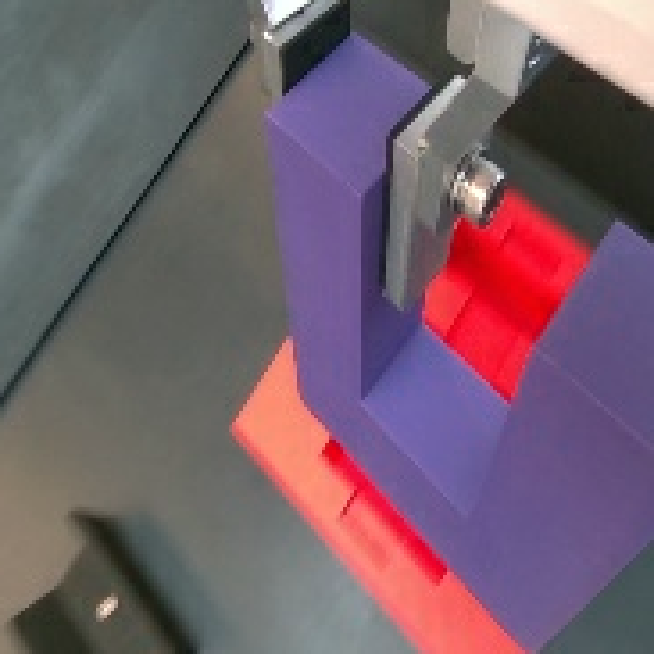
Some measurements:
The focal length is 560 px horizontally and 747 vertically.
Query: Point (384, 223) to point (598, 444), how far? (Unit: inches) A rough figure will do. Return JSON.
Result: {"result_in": 2}
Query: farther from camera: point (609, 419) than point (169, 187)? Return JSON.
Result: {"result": false}
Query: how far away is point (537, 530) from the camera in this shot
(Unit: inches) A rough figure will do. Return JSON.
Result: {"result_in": 5}
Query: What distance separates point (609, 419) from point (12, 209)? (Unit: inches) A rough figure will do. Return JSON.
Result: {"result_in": 21}
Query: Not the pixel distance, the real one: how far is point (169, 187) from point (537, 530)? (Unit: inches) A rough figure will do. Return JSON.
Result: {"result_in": 19}
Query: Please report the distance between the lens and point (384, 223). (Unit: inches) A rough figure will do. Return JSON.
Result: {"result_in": 5}
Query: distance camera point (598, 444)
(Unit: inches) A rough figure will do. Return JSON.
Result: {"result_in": 4}
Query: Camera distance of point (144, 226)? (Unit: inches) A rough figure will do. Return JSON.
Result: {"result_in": 21}
